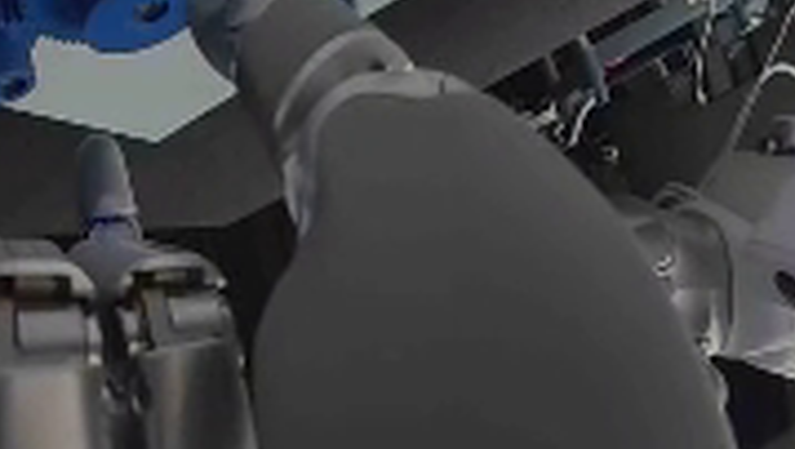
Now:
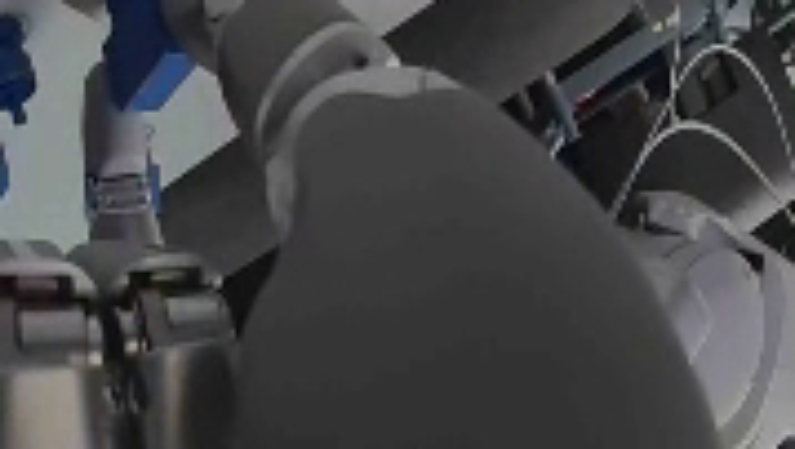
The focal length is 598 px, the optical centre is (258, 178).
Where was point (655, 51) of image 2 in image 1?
[687, 23]
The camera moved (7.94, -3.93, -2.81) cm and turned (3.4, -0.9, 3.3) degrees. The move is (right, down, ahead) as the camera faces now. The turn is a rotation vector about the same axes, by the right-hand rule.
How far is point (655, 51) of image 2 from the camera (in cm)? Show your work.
In image 1: (687, 23)
Lens distortion: too large to triangulate
Depth ≈ 120.1 cm
